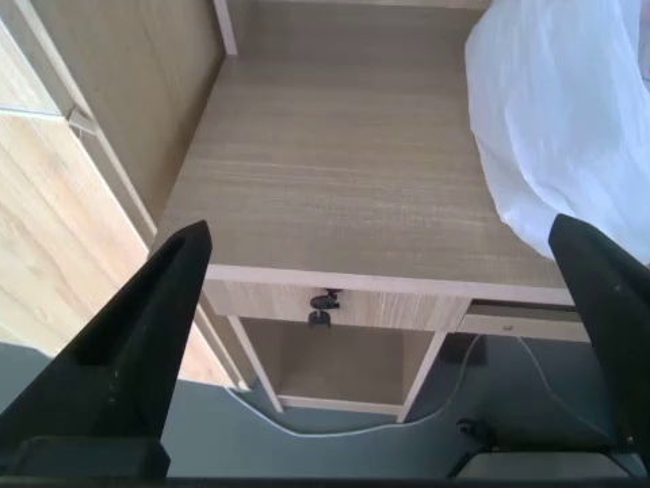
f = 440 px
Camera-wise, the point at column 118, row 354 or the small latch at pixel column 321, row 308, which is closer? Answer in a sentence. Measured from the camera, the closer of the point at column 118, row 354 and the small latch at pixel column 321, row 308 is the point at column 118, row 354.
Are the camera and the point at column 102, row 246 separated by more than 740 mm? nope
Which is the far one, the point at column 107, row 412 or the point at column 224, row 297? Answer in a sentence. Of the point at column 107, row 412 and the point at column 224, row 297, the more distant from the viewpoint is the point at column 224, row 297.
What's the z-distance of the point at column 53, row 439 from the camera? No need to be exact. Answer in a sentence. In this image, the depth of the point at column 53, row 439 is roughly 67 mm.
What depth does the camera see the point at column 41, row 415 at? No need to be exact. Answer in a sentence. The camera sees the point at column 41, row 415 at a depth of 72 mm.
